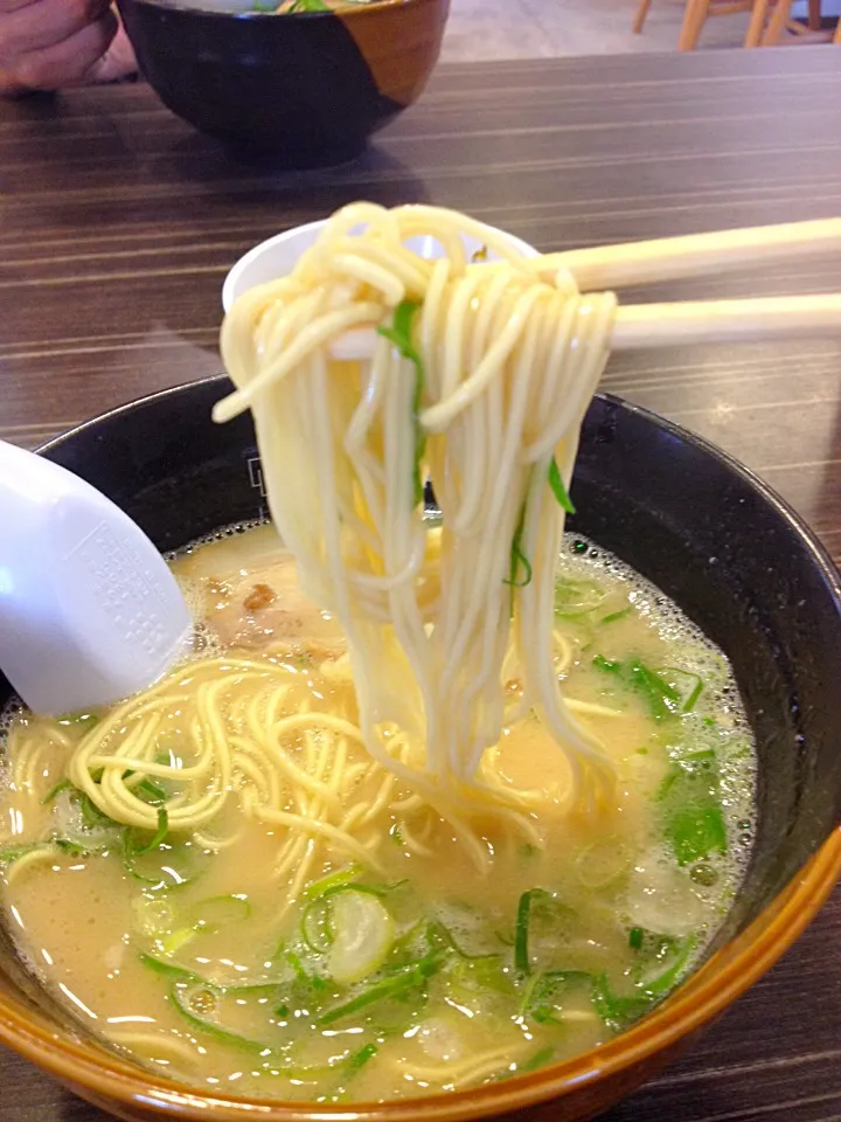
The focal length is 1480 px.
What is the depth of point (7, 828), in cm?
42.3
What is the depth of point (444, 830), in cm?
41.4
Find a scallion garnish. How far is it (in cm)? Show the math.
Position in the image: (519, 558)
Opposite edges: (518, 587), (523, 504)
Span in pixels = sqrt((523 - 518)^2 + (587 - 504)^2) = 83 px
True span: about 2.0 cm
Depth = focal length * true span / span in pixels = 1480 * 2.0 / 83 = 35.7 cm
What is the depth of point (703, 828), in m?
0.415
